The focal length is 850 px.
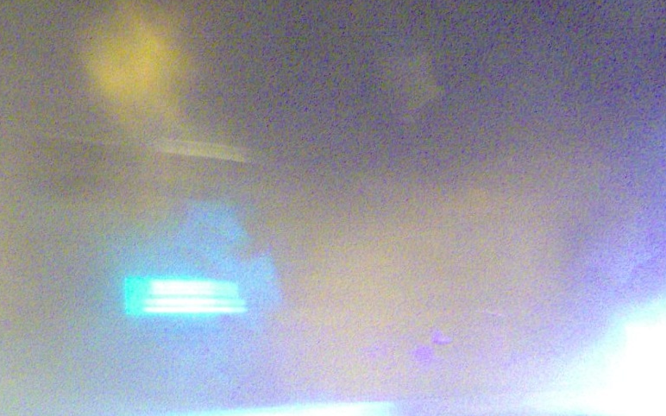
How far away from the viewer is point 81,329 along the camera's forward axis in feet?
21.7

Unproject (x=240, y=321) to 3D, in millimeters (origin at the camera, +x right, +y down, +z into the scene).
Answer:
(-836, 988, 7743)

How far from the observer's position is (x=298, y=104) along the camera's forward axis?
8.20m

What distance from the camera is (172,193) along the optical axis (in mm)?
7345

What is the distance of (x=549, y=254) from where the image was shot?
11110 mm

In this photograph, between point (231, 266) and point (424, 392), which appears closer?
point (231, 266)

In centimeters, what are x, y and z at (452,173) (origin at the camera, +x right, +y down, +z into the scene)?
(123, -34, 969)

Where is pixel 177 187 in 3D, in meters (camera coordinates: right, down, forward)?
(-1.35, -0.18, 7.37)

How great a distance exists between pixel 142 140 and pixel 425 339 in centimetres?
399

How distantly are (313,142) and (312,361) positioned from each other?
201cm

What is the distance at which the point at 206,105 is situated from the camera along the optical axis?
753 cm

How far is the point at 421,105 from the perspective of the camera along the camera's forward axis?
937 centimetres

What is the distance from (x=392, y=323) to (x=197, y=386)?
2562 millimetres

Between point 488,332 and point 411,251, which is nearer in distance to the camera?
point 411,251

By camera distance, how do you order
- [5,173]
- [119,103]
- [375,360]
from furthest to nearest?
1. [375,360]
2. [119,103]
3. [5,173]

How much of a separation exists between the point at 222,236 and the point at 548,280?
4859 mm

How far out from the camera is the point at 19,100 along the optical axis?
6.34 m

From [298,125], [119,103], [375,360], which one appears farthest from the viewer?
[375,360]

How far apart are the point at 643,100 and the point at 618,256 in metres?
1.92

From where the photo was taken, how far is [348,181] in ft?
28.5

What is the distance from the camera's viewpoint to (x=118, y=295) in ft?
22.6

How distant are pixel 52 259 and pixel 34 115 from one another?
1.10 metres

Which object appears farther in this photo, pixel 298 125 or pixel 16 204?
pixel 298 125
